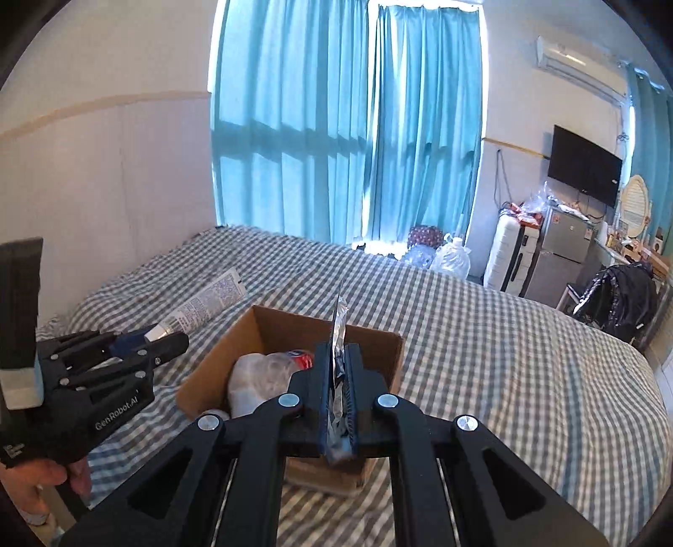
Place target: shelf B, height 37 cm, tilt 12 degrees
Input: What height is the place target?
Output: 37 cm
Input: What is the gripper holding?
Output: The near gripper is holding a shiny silver item, seen edge-on, between its jaws.
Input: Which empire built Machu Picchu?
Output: The Inca Empire
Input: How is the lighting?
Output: Daylight glows through the blue curtains, leaving the room bright enough to see clearly.
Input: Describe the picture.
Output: Two black grippers, one of them hand-held, work around an open cardboard box on a checked bedspread in a bedroom with blue curtains.
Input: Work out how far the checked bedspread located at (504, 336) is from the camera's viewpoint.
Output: About 40.7 cm.
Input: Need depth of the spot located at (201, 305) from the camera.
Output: The camera is 20.2 cm from the spot located at (201, 305).
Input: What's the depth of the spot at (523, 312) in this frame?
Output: 44.5 cm.
